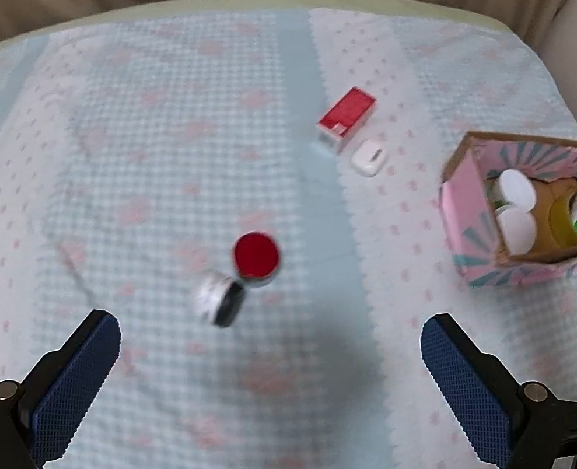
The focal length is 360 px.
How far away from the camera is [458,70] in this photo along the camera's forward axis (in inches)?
23.59

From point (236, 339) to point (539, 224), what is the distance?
1.555ft

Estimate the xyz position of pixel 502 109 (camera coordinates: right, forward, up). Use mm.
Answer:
(407, 561, 229)

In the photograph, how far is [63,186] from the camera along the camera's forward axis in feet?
1.49

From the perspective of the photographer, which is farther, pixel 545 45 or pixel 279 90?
pixel 545 45

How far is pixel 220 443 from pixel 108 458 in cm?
13.4

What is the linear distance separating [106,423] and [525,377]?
513mm

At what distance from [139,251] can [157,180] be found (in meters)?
0.11

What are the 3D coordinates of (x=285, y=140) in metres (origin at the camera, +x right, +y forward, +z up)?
(-0.004, 0.509, 0.136)

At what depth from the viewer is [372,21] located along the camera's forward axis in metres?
0.65

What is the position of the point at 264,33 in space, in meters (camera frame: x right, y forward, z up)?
(-0.043, 0.615, 0.387)

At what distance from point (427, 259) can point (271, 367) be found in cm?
23.7

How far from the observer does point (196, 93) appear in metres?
0.54

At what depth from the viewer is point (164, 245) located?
428 mm

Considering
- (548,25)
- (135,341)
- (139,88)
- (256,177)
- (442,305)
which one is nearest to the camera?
(135,341)

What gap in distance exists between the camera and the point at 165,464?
1.035 feet

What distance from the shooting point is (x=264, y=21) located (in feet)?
2.07

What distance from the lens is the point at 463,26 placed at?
2.190 feet

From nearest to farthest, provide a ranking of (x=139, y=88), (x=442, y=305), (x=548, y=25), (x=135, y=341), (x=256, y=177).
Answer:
(x=135, y=341), (x=442, y=305), (x=256, y=177), (x=139, y=88), (x=548, y=25)

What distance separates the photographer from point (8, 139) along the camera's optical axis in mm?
488

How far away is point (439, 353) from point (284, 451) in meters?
0.31

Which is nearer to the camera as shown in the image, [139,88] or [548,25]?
[139,88]

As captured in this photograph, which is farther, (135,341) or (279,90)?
(279,90)
